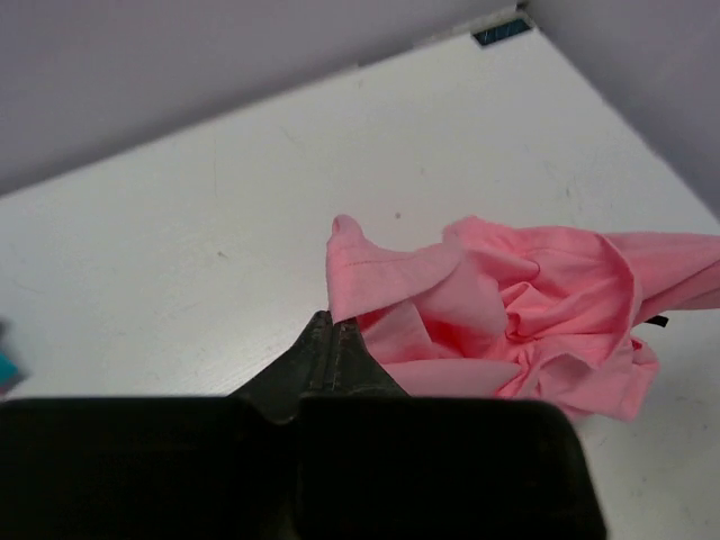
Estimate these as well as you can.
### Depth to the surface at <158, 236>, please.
Close to 0.482 m.

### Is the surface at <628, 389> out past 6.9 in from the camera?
yes

